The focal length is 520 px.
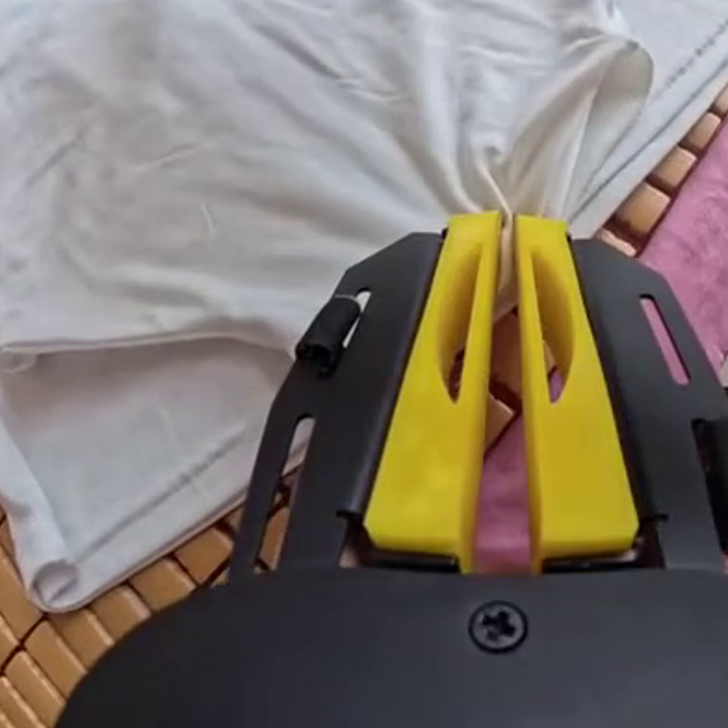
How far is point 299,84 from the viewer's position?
0.617 ft

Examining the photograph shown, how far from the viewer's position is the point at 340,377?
0.288 ft

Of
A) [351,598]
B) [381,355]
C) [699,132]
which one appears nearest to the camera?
[351,598]

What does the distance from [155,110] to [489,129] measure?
0.14 meters

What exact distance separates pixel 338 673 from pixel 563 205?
0.15 meters

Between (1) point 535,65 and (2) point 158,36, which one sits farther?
(2) point 158,36

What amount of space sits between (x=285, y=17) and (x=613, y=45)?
14.2 centimetres

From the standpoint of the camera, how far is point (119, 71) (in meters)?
0.21

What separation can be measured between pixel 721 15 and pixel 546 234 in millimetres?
173

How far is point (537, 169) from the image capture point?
159 mm

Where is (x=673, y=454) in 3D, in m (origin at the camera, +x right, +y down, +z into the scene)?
(0.043, 0.015, 0.067)

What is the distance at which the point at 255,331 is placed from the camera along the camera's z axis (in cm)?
17.2

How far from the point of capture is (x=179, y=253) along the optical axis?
0.614 feet

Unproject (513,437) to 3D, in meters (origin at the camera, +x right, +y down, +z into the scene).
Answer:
(0.044, 0.024, 0.157)

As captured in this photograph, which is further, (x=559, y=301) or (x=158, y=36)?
(x=158, y=36)

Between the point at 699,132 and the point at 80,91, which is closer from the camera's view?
the point at 699,132

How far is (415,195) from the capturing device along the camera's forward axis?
17.2 centimetres

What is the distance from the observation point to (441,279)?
0.329 feet

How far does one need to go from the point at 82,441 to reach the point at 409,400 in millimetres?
148

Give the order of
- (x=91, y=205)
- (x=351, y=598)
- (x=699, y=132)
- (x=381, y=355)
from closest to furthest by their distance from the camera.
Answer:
(x=351, y=598) < (x=381, y=355) < (x=699, y=132) < (x=91, y=205)

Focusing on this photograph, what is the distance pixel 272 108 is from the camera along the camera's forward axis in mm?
189

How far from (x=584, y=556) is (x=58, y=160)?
0.801 ft

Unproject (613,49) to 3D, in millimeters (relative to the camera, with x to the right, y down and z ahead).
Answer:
(89, -115, 153)
